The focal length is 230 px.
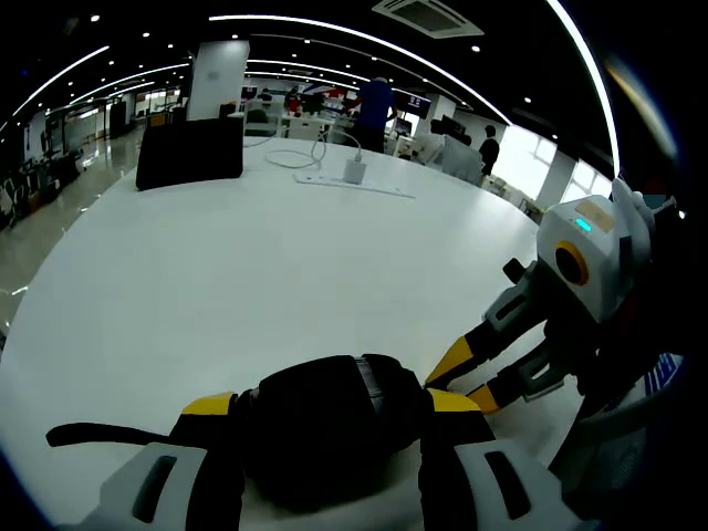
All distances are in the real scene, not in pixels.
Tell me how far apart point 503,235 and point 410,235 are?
0.438 metres

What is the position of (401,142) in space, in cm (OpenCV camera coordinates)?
(99.3, -230.3, 336.6)

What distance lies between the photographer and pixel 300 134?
2694 millimetres

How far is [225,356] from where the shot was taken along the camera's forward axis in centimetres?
15.0

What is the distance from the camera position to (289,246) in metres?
0.267

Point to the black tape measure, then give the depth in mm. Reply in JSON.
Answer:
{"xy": [331, 425], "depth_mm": 60}

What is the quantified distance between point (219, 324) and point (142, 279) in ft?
0.354

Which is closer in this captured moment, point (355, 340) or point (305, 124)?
point (355, 340)

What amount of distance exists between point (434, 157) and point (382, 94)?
147.2 cm

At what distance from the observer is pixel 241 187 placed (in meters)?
0.370

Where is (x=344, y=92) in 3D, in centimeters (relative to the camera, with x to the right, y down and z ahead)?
(8.7, -510.7, 492.6)

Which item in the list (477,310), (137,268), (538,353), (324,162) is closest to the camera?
(538,353)

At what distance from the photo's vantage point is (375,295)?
0.781ft

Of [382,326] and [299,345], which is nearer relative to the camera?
[299,345]

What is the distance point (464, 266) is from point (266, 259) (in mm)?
292

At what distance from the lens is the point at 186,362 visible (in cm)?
13.6

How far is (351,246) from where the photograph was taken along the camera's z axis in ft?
0.979

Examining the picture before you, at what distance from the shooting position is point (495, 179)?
443.3cm
